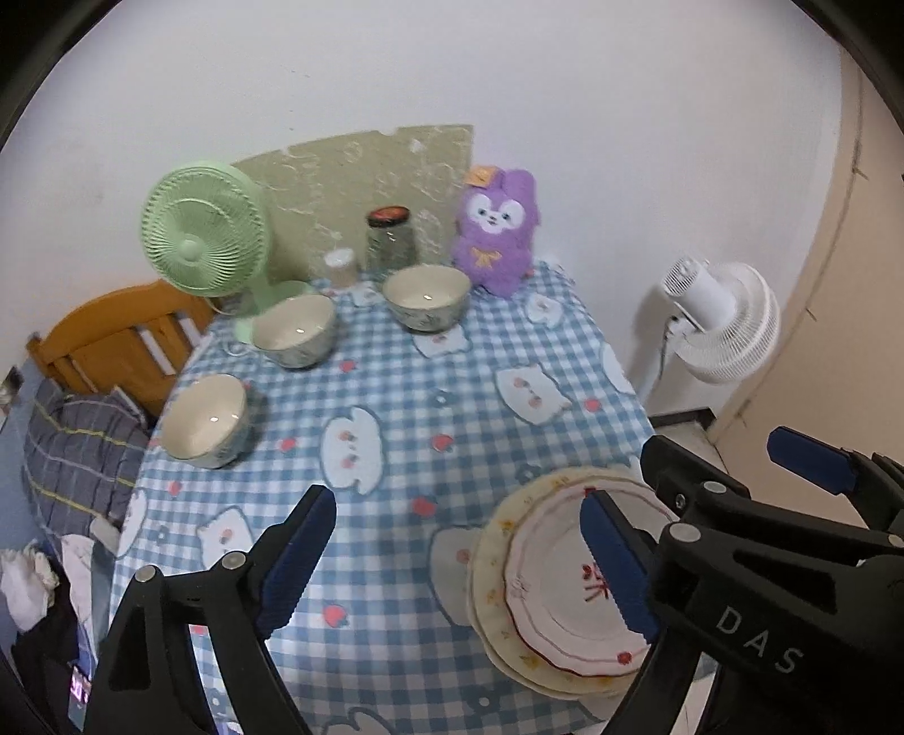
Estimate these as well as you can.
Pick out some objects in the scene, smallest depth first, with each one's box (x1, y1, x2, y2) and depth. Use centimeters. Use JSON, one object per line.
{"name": "white plate", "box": [469, 467, 633, 697], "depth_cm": 22.0}
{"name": "white plate", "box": [504, 479, 675, 676], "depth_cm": 24.1}
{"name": "green fan", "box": [141, 161, 311, 343], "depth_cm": 31.2}
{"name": "white bowl", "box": [160, 374, 250, 469], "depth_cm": 35.8}
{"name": "white bowl", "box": [251, 294, 337, 369], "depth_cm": 47.6}
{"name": "purple plush toy", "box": [453, 170, 540, 298], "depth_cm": 50.0}
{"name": "white bowl", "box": [383, 265, 471, 332], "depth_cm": 51.5}
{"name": "glass jar", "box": [367, 206, 417, 283], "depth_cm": 51.8}
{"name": "white fan", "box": [638, 257, 780, 404], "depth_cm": 53.5}

